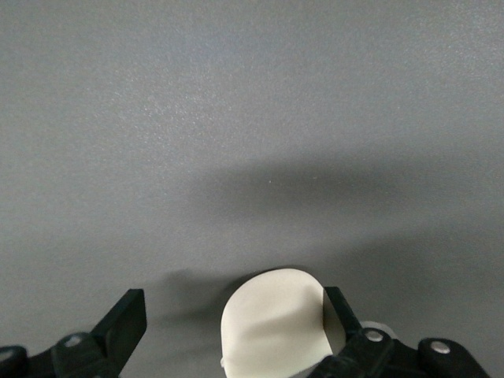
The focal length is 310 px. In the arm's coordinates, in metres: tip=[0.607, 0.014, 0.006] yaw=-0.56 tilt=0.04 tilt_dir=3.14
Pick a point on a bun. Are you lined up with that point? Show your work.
Bun: at (276, 323)
Spot straight below the gripper: (235, 307)
Gap right in the image ≈ 0.021 m
Gap up in the image ≈ -0.008 m
Image right, in the arm's axes = (cos(yaw), sin(yaw)) = (cos(-0.56), sin(-0.56)) = (0.847, -0.531)
Image up, in the arm's axes = (-sin(yaw), cos(yaw)) = (0.531, 0.847)
Move = gap right * image right + gap up * image up = 0.021 * (0.847, -0.531) + (-0.008) * (0.531, 0.847) = (0.014, -0.018) m
Goal = tip + move = (0.607, 0.014) + (0.014, -0.018) = (0.621, -0.004) m
Distance to move = sqrt(0.014^2 + (-0.018)^2) = 0.023 m
Lined up (within 0.02 m)? 0.023 >= 0.02, so no
